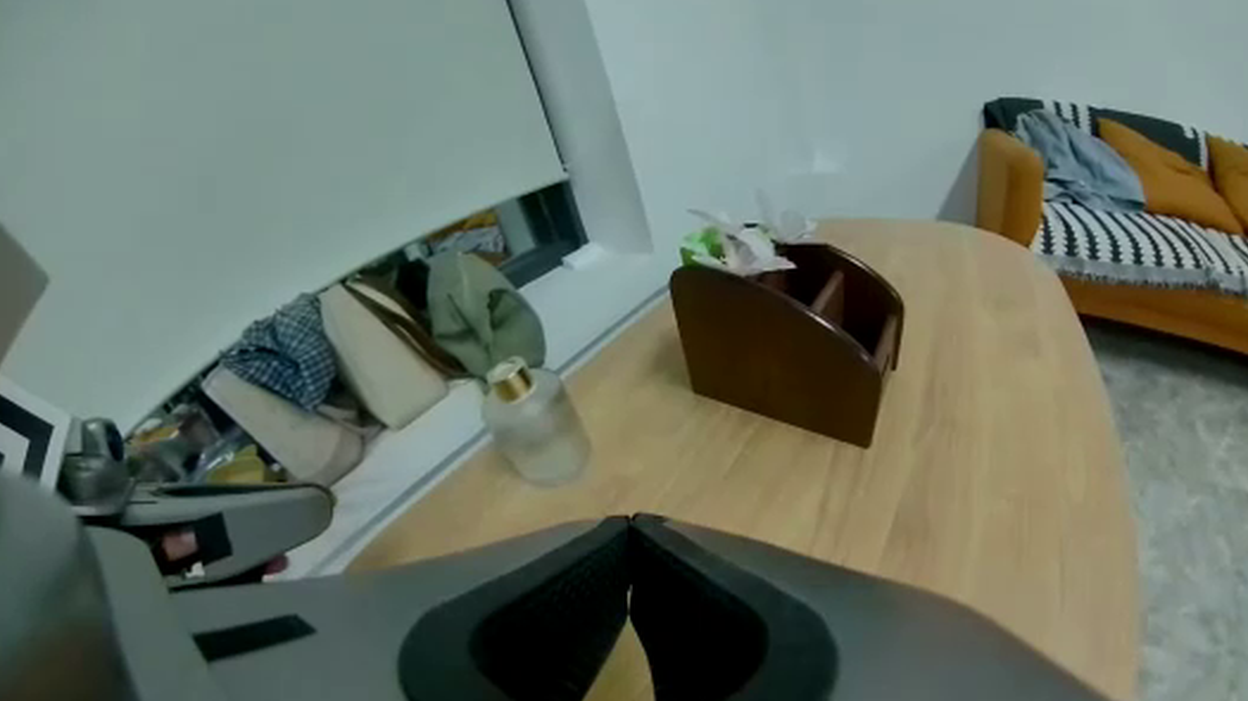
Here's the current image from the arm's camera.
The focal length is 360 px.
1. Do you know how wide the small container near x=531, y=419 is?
Around 0.065 m
